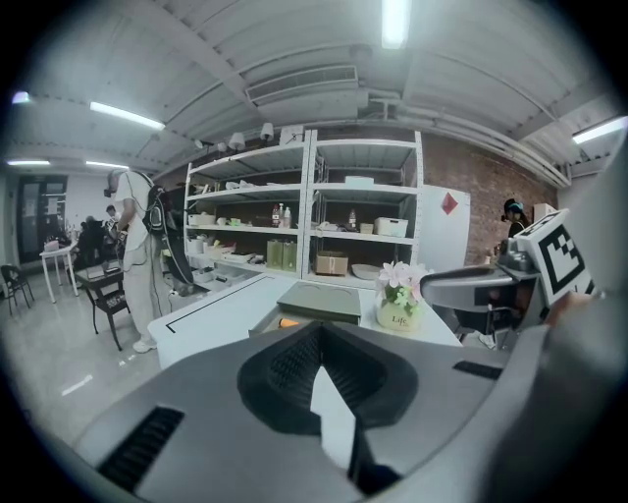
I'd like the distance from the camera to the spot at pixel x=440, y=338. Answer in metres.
0.30
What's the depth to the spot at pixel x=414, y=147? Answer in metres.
0.98
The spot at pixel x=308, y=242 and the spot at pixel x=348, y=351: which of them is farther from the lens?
spot at pixel x=308, y=242
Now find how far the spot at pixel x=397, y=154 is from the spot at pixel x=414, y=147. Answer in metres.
0.24
